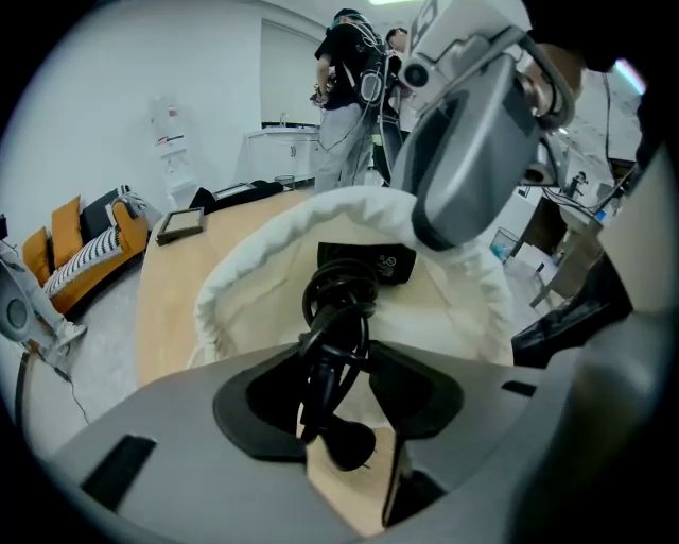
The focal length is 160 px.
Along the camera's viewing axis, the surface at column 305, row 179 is 185 centimeters out.
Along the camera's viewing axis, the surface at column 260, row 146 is 134 centimeters out.
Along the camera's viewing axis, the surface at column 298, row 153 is 159 centimeters out.
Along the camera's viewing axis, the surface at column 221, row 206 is 40 centimeters out.
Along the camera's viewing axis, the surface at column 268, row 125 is 156 centimeters out.
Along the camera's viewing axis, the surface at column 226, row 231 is 30 centimeters out.
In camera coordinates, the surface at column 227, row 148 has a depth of 128 centimeters.
